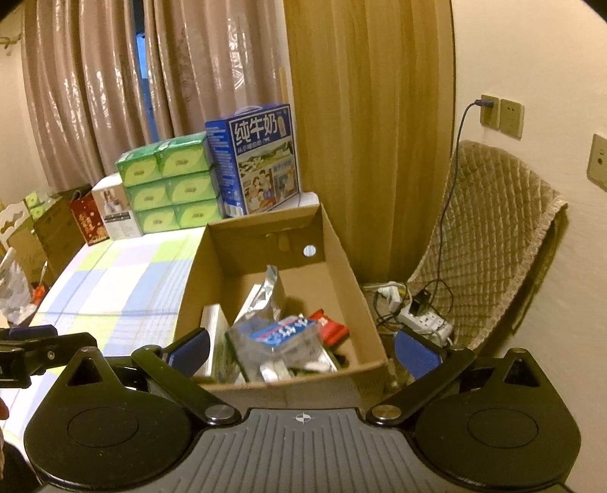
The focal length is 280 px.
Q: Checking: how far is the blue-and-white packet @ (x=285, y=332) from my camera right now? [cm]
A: About 32 cm
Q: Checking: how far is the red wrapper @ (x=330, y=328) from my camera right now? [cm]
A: About 40 cm
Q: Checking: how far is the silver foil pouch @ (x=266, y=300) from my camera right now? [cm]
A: About 37 cm
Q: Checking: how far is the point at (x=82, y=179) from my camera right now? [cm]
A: About 150 cm
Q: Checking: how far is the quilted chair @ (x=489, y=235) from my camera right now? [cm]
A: About 59 cm
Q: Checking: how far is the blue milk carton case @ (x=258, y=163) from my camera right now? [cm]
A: About 69 cm
